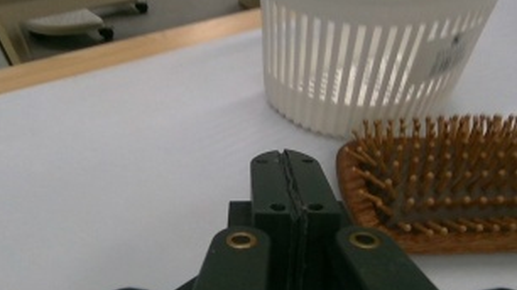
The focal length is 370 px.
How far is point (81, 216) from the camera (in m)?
0.205
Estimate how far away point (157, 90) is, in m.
0.302
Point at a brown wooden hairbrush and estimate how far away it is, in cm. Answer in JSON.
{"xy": [470, 184], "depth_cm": 18.5}
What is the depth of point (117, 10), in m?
1.947
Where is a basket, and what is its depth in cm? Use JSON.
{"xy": [374, 21], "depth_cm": 18.5}
